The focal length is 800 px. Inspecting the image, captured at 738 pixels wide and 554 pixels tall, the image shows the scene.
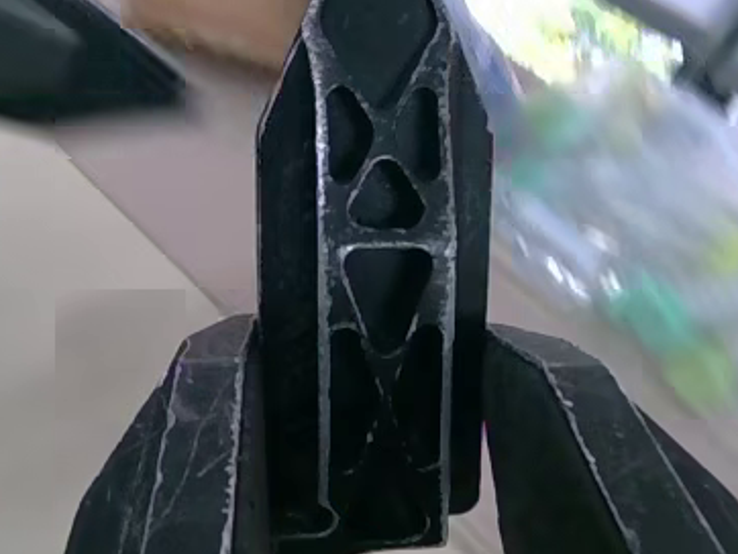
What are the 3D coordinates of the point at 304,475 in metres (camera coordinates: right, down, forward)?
(-0.007, 0.022, 0.090)

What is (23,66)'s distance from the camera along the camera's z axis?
13.7cm

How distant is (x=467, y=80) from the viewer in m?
0.091

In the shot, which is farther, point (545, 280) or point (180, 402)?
point (545, 280)

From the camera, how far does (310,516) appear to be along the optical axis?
0.297 feet

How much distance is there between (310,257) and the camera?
0.287 ft

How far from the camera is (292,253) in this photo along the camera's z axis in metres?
0.087

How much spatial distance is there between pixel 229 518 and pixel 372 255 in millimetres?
35

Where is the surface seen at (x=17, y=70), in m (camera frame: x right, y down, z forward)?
(-0.063, -0.037, 0.137)

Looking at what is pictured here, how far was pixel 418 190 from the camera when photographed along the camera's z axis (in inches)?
3.49

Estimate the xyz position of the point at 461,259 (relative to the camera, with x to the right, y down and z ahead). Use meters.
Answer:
(0.010, -0.002, 0.090)

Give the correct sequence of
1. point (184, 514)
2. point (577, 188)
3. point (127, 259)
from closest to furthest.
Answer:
point (184, 514) → point (127, 259) → point (577, 188)

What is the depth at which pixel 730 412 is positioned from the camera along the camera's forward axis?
425mm

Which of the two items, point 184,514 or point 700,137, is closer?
point 184,514

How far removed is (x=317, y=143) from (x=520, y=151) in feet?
1.412

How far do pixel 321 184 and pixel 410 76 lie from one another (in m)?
0.016

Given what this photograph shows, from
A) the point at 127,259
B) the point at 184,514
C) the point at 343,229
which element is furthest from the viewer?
the point at 127,259

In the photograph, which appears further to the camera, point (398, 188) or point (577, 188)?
point (577, 188)

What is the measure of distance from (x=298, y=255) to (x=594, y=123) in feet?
1.637

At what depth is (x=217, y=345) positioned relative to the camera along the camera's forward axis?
8.4 centimetres

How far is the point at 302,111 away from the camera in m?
0.087
